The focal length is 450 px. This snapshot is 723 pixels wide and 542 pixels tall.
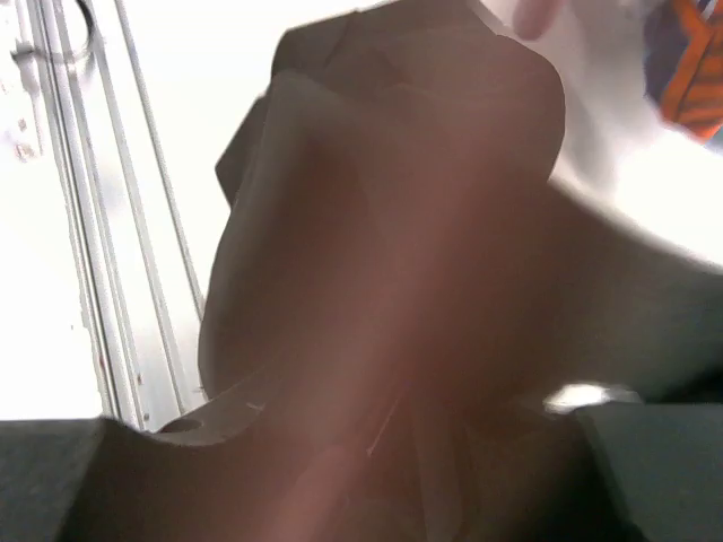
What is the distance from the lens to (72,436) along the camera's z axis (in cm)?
3.3

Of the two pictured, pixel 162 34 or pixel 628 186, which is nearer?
pixel 628 186

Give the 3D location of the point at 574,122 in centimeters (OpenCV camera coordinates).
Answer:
(15.0, -11.0, 31.9)

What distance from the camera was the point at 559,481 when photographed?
0.043 meters

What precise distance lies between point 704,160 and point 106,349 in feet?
1.442

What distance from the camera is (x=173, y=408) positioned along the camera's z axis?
306 mm

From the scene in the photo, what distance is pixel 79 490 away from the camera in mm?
33

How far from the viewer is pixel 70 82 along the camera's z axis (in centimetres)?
39.4

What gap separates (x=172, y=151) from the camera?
13.69 inches

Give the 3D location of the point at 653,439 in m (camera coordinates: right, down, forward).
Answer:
(0.021, 0.012, 0.033)

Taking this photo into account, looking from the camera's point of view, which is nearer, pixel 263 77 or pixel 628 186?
pixel 628 186

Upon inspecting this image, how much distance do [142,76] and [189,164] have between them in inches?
4.30

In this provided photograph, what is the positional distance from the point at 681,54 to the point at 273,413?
0.235 meters

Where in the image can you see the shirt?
[373, 169]

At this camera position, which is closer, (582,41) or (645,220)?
(645,220)

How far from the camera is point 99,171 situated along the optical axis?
1.187ft

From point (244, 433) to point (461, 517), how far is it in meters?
0.038

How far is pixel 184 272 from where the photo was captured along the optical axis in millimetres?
330
